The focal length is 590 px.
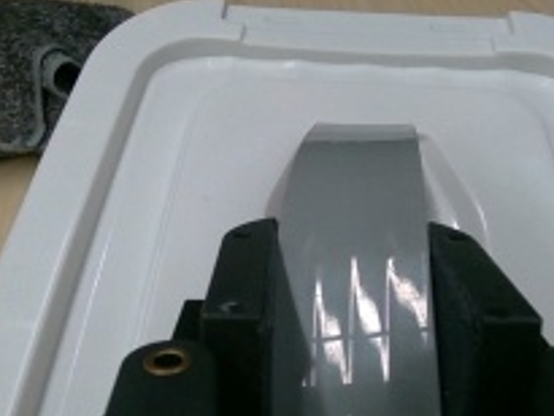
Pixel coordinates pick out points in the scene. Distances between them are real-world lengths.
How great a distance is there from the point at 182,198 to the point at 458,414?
10.6 centimetres

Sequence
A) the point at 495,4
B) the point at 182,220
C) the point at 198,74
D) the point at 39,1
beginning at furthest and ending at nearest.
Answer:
1. the point at 495,4
2. the point at 39,1
3. the point at 198,74
4. the point at 182,220

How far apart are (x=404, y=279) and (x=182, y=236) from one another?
0.082 meters

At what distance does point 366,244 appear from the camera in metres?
0.091

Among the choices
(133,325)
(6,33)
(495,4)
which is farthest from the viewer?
(495,4)

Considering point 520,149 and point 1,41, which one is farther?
point 1,41

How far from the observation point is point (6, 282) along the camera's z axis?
120 millimetres

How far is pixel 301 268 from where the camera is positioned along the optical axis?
0.289 ft

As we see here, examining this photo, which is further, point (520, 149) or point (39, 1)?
point (39, 1)

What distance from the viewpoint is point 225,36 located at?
189 mm

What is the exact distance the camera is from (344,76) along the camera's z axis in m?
0.192

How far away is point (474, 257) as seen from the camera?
0.087m

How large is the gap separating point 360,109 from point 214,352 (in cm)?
12.7

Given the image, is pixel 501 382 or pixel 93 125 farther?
pixel 93 125

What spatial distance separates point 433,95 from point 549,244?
0.061m

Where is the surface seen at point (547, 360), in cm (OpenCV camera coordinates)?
(3.2, 1.8, 6.8)

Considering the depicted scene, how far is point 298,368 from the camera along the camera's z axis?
0.080 metres

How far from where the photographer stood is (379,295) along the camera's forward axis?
3.34 inches

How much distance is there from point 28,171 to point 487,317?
0.996 ft

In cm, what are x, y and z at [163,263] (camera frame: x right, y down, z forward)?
(-2.8, 1.4, 14.6)

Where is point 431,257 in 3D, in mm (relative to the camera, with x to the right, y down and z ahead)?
(24, 8, 90)

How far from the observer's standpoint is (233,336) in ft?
0.234

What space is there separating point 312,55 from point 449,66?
46 millimetres
